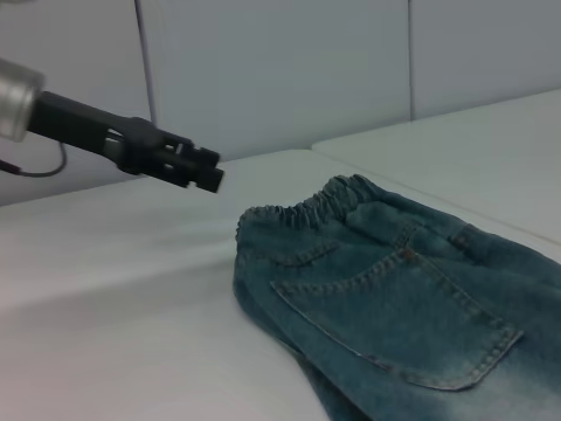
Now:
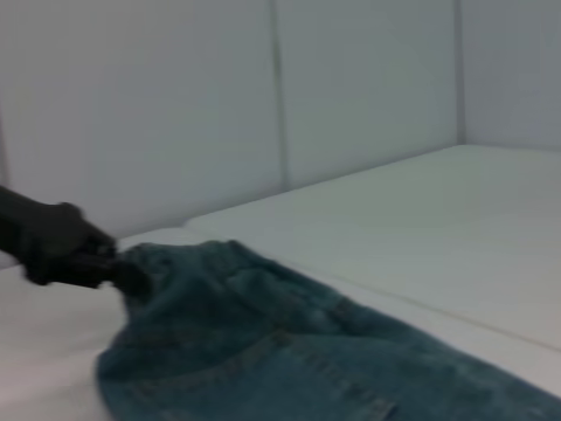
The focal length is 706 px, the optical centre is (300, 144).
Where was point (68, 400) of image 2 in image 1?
[214, 296]
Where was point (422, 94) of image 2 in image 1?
out of view
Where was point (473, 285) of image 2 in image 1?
out of view
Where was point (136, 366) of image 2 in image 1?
[275, 272]
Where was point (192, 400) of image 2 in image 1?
[326, 307]
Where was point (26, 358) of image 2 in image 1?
[175, 256]
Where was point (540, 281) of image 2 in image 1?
out of view
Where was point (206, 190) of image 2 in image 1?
[333, 115]
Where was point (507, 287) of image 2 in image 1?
out of view
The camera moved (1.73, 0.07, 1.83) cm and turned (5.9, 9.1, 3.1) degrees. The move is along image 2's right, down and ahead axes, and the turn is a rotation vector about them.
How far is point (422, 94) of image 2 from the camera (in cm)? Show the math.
Same point in image 1: out of view, so can't triangulate
Estimated depth ≈ 117.6 cm
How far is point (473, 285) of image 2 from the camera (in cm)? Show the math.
Same point in image 1: out of view, so can't triangulate
Estimated depth ≈ 61.5 cm
